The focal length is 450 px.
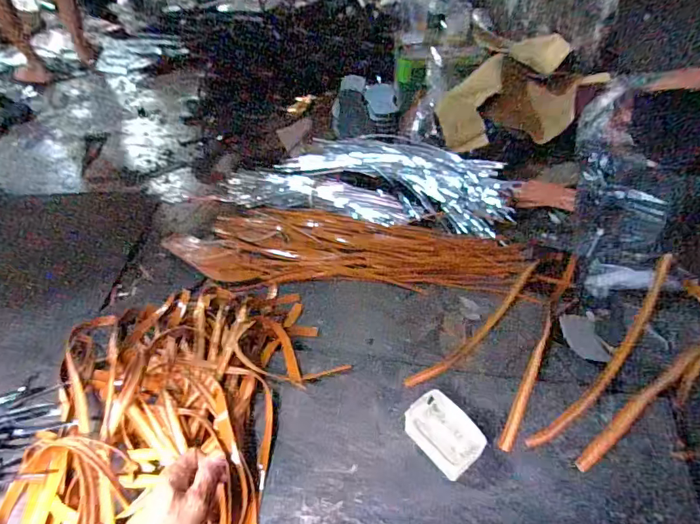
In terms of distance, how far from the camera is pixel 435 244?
3.185 ft

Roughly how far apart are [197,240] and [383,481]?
0.66 m

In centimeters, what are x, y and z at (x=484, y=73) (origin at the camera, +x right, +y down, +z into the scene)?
(30.0, -42.3, 101.2)

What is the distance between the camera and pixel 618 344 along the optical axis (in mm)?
760

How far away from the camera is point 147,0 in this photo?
2353mm

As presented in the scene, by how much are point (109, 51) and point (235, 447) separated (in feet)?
6.32

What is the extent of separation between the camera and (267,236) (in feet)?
3.30

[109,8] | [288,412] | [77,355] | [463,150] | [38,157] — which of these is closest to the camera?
[288,412]

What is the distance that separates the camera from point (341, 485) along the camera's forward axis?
61.0 cm

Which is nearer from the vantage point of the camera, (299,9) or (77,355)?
(77,355)

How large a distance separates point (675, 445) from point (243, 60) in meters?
1.53

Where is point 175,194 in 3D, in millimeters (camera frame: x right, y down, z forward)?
(-467, -182, 1215)

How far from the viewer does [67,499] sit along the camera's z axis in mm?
603

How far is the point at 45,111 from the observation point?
1.61m

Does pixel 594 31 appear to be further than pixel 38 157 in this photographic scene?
No

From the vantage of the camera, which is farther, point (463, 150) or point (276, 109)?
point (276, 109)

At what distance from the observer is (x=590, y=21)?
1099mm

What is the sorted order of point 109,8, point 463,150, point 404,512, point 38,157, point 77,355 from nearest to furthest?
1. point 404,512
2. point 77,355
3. point 463,150
4. point 38,157
5. point 109,8

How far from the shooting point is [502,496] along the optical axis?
0.59 m

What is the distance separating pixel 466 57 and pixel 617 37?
0.35 metres

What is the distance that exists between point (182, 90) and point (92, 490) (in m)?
1.38

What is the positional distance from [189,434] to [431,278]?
0.53 meters

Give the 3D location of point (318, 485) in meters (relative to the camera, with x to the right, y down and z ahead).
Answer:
(-0.043, 0.302, 0.612)
